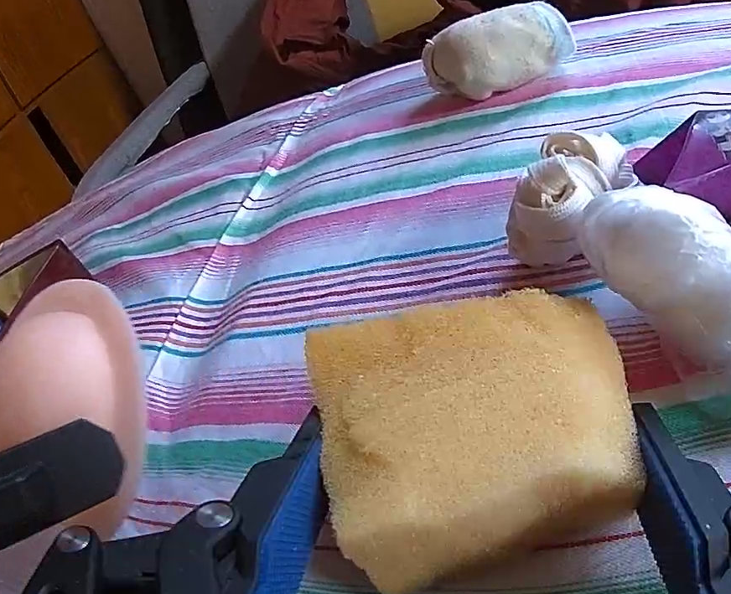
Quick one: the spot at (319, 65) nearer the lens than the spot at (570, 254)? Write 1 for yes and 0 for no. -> 0
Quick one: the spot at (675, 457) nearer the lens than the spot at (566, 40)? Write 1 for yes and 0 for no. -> 1
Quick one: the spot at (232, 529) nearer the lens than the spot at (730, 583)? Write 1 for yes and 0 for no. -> 0
